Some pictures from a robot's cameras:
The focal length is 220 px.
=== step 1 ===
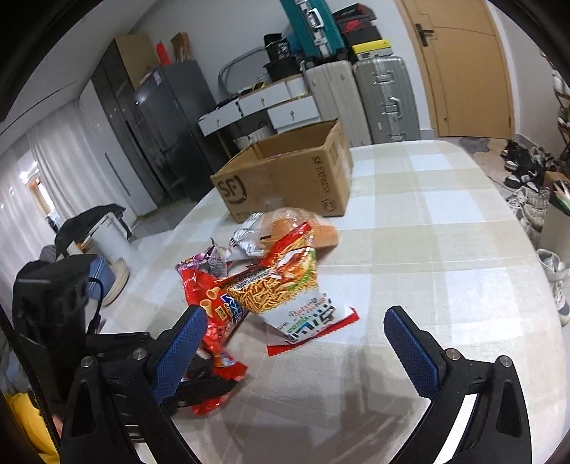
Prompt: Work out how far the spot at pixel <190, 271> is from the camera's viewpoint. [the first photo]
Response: 22.4 cm.

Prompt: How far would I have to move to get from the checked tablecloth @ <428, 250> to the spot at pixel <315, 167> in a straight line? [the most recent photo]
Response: 18.1 cm.

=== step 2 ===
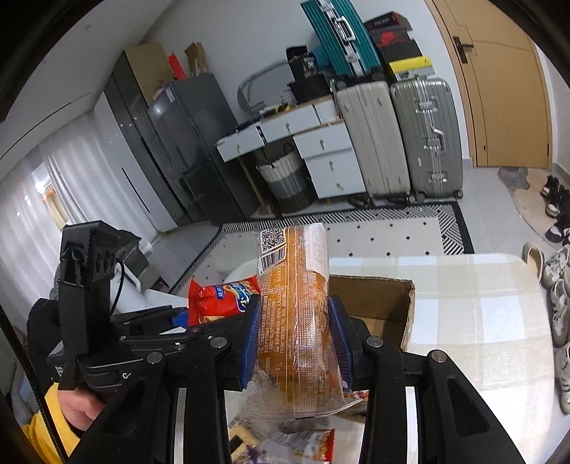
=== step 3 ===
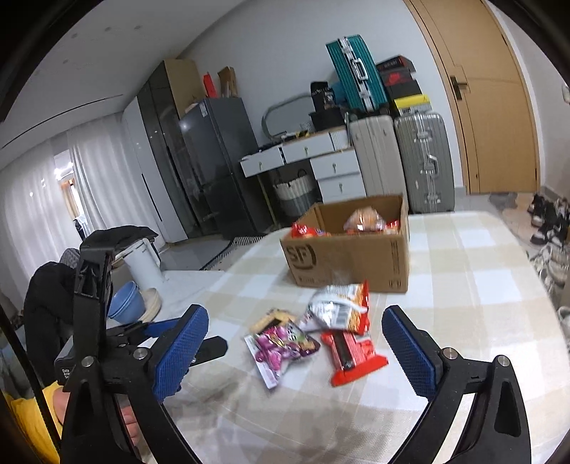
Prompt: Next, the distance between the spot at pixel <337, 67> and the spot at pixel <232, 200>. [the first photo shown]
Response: 154.6 cm.

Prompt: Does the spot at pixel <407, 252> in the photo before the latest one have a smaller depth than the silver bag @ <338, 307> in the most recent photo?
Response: No.

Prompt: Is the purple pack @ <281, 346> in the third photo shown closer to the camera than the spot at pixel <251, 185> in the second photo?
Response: Yes.

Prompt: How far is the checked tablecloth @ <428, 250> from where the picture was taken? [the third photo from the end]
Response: 22.7 cm.

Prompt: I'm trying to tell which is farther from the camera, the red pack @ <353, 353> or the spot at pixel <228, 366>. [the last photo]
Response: The spot at pixel <228, 366>.

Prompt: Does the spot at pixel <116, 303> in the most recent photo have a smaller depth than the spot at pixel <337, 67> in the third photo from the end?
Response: Yes.

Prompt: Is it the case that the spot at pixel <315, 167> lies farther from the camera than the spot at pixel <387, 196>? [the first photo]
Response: No.

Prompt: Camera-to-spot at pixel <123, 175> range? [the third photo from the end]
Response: 258.5 cm.

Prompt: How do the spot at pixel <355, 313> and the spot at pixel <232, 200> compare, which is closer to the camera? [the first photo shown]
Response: The spot at pixel <355, 313>.

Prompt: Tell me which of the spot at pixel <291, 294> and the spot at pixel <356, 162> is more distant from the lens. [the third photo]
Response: The spot at pixel <356, 162>.

